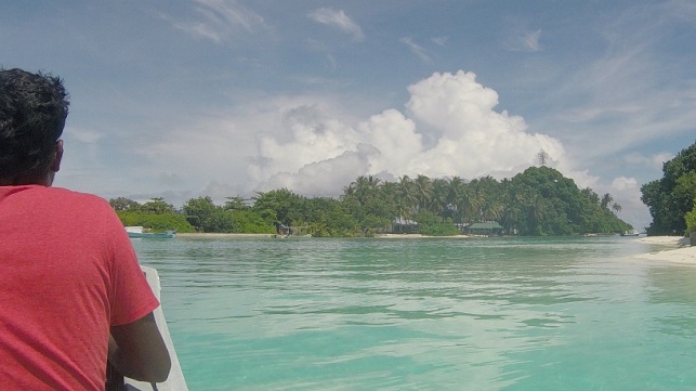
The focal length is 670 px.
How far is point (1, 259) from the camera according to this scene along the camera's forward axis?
5.40ft

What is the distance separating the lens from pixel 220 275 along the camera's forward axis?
760 inches

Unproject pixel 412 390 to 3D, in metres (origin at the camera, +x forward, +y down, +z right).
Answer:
(5.68, 1.66, 0.56)

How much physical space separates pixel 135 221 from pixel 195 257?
5062 centimetres

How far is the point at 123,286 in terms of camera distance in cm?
179

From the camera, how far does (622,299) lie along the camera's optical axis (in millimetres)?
11644

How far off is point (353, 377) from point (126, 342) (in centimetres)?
451

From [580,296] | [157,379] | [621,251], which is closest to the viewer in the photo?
[157,379]

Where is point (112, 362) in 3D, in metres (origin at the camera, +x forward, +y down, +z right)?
(2.09, 0.50, -0.71)

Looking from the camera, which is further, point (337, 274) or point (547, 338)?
point (337, 274)

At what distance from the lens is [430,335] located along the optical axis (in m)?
8.26

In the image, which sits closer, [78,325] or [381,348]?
[78,325]

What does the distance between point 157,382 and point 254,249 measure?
39758mm

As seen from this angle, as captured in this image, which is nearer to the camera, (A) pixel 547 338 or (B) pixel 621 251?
(A) pixel 547 338

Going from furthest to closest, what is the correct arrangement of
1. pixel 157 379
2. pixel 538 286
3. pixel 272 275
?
pixel 272 275 → pixel 538 286 → pixel 157 379

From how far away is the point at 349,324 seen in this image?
936cm

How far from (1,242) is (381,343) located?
646cm

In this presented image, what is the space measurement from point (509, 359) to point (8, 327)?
586cm

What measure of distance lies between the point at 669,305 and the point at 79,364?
10.8 meters

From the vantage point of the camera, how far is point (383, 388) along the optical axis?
5.79m

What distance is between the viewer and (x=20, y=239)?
1654 millimetres

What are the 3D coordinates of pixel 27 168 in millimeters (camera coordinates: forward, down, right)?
(1904, -73, -869)

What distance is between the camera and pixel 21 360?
1645 millimetres
